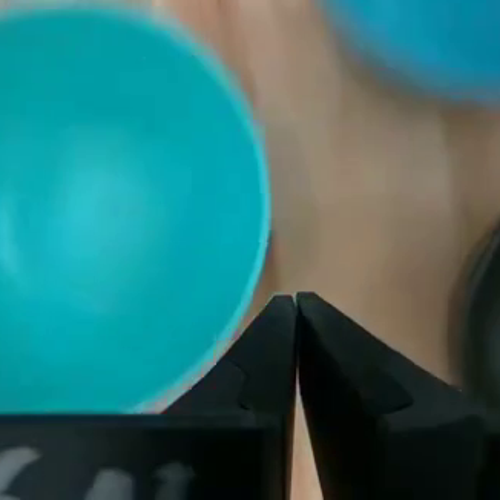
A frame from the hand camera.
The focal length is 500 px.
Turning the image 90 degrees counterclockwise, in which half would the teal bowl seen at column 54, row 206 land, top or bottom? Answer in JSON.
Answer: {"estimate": "bottom"}
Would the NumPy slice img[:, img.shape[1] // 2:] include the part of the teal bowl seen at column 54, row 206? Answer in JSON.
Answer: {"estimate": "no"}
